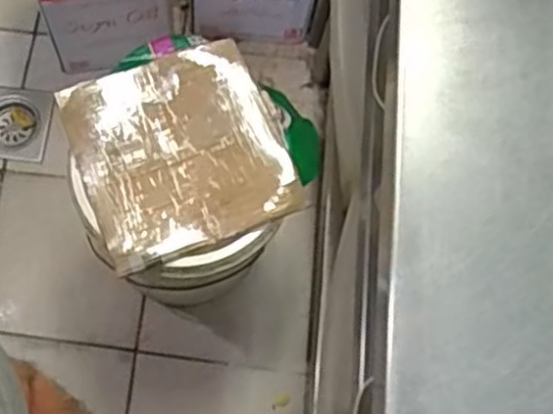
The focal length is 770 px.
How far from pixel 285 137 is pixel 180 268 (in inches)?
9.00

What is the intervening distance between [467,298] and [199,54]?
25.66 inches

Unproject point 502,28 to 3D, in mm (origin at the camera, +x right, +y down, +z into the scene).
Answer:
(164, -133, 599)

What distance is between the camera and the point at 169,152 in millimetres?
1050

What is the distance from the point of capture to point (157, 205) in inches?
40.40

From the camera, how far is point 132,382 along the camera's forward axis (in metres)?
1.297

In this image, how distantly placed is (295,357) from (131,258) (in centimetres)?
42.9

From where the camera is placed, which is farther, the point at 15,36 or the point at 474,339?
the point at 15,36

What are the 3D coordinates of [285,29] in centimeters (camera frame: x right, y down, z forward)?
(1.3, -32.9, 142.9)

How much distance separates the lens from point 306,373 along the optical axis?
4.309 ft

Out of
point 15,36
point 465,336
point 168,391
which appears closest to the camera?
point 465,336

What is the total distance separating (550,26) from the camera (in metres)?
0.599

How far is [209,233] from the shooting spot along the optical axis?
3.380 feet

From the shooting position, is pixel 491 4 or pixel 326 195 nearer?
pixel 491 4

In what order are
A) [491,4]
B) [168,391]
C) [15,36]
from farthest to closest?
1. [15,36]
2. [168,391]
3. [491,4]

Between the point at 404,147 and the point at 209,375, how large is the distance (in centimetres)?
83.5

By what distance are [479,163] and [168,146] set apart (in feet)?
1.851

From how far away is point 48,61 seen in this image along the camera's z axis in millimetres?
1507

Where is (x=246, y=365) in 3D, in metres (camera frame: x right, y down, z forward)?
(-0.055, 0.264, 1.315)

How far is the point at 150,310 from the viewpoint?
1.327 meters

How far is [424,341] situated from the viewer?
525 mm

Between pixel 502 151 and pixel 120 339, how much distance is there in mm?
897
